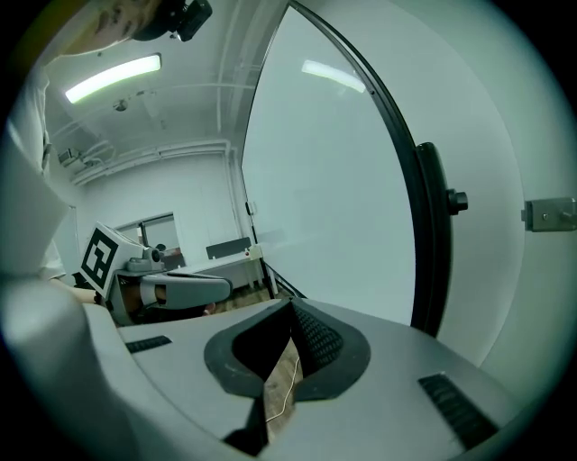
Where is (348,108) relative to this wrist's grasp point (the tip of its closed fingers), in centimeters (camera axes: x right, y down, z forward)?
(9.5, -23.7, 4.9)

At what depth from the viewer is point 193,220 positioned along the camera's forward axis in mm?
2143

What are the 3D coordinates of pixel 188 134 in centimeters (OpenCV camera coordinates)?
(-196.8, -186.2, 196.1)

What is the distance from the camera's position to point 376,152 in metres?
0.144

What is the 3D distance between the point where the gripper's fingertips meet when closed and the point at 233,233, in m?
2.587

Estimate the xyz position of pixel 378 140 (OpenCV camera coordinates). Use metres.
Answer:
(0.110, -0.113, 0.135)

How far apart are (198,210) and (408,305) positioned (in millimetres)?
2784

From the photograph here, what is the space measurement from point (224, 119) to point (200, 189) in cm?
149.4

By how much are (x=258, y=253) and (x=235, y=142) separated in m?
2.505

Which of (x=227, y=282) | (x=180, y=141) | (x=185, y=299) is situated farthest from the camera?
(x=180, y=141)

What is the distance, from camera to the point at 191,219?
2.127m

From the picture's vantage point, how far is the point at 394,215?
0.151 meters

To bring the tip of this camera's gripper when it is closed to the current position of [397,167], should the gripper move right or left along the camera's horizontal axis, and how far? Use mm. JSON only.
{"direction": "right", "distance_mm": 132}

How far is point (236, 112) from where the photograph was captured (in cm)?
198.8

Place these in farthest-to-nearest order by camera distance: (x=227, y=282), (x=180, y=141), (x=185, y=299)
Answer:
(x=180, y=141)
(x=227, y=282)
(x=185, y=299)

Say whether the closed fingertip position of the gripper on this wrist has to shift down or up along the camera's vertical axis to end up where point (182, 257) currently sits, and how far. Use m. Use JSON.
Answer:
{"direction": "down", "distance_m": 0.433}

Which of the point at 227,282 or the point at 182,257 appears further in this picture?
the point at 182,257

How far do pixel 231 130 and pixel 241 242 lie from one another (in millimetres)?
2361

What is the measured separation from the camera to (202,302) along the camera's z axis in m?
0.125

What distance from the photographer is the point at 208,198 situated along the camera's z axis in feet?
7.477

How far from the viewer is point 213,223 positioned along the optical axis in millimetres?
2306

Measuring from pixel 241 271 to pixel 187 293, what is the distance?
2.577 meters

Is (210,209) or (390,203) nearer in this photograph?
(390,203)

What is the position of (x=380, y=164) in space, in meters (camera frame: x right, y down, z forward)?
(0.115, -0.083, 0.144)

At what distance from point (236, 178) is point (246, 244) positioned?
130.3cm

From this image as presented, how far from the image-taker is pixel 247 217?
8.416ft

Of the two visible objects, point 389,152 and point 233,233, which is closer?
point 389,152
